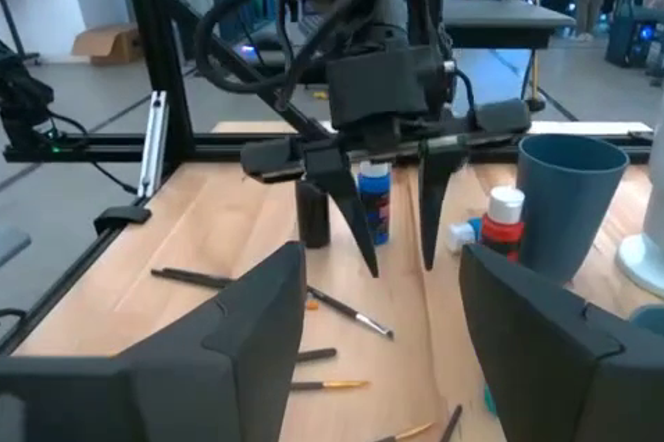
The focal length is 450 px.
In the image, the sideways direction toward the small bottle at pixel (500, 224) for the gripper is right.
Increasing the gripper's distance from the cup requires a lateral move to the left.
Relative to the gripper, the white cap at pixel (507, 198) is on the right.
